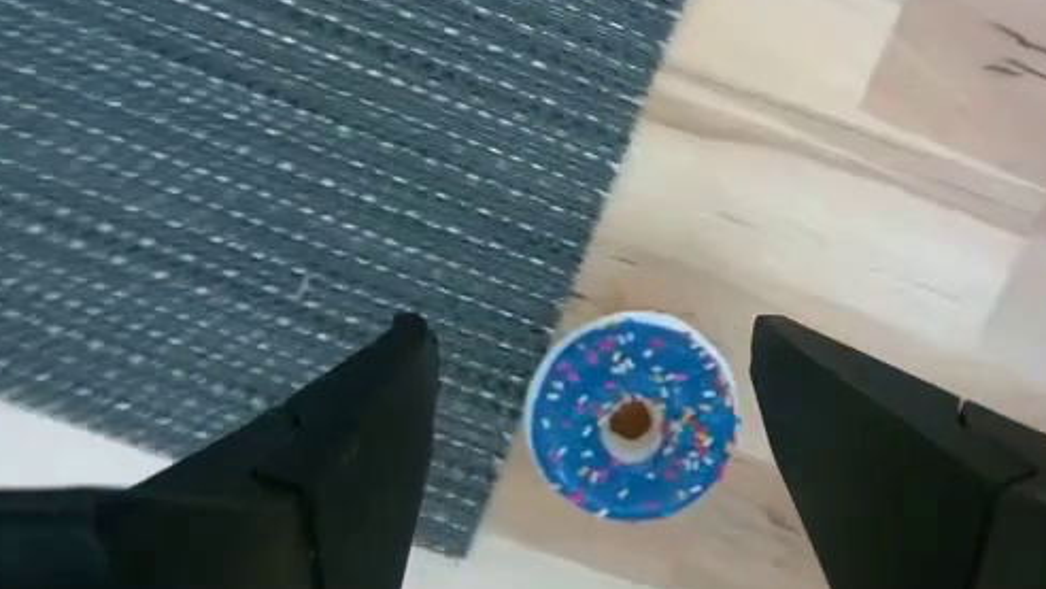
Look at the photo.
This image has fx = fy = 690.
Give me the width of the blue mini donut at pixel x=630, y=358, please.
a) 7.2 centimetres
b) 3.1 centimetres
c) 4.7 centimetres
c
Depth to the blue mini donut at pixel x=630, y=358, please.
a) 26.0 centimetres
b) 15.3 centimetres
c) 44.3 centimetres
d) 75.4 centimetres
b
